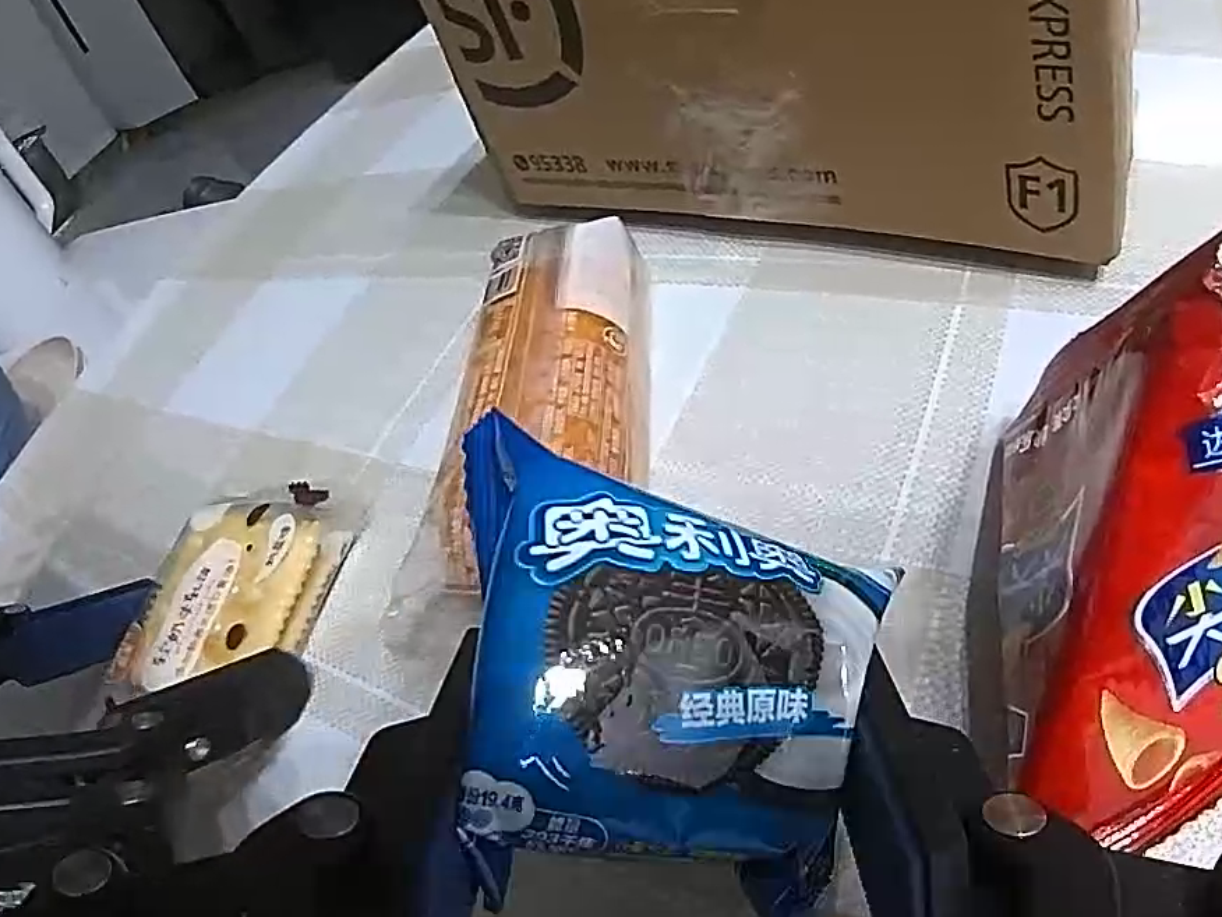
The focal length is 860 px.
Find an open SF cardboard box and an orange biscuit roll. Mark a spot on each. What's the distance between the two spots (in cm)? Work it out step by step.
Open SF cardboard box: at (767, 39), depth ≈ 19.2 cm
Orange biscuit roll: at (558, 374), depth ≈ 19.0 cm
Offset in the image plane ≈ 9.7 cm
Depth offset = 19.2 - 19.0 = 0.2 cm
Total distance = √(offset in the image plane² + depth offset²) = √(9.7² + 0.2²) = 9.7 cm
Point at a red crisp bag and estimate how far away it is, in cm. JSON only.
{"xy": [1186, 570], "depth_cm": 10.1}
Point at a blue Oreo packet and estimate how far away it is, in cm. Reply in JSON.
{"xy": [670, 639], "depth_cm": 9.8}
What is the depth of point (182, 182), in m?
2.18
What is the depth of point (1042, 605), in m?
0.12
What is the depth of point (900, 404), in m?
0.19
